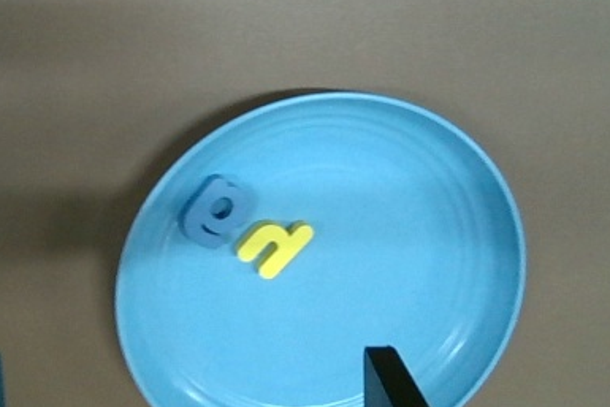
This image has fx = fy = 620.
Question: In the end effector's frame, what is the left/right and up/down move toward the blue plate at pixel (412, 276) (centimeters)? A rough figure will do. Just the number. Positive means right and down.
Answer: (11, 3)

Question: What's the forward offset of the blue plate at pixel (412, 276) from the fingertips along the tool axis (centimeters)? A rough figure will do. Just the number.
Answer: 14

